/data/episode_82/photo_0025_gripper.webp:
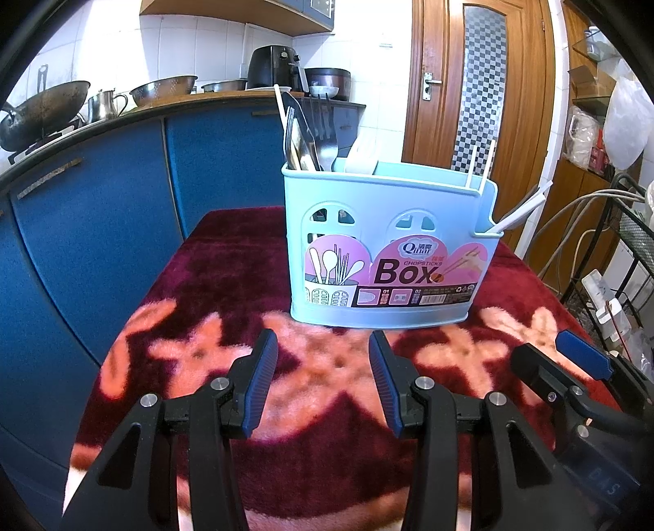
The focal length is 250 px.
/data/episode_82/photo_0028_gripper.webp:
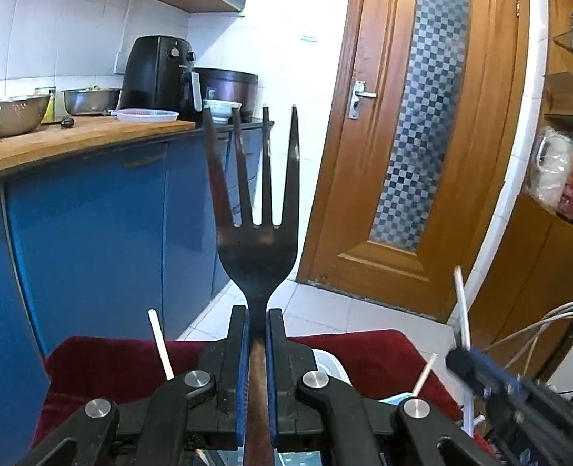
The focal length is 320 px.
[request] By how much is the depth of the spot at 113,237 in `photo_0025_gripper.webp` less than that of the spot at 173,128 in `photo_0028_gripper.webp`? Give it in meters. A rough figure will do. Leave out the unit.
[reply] 0.36
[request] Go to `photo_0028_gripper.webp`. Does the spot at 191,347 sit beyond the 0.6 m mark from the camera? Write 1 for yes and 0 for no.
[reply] 0
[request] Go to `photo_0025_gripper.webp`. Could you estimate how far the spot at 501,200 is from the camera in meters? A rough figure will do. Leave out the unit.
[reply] 1.20
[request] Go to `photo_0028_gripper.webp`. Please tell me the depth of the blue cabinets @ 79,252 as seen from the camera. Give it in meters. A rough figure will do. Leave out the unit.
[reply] 0.56
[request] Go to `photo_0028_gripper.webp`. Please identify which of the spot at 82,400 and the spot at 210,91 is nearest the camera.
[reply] spot at 82,400
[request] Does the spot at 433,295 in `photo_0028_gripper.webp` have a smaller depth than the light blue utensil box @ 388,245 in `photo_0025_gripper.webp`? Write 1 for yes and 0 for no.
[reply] 0
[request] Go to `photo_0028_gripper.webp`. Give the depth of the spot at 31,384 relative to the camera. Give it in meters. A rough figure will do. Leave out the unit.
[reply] 0.45
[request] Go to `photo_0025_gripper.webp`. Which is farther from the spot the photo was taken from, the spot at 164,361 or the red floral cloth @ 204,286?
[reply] red floral cloth @ 204,286
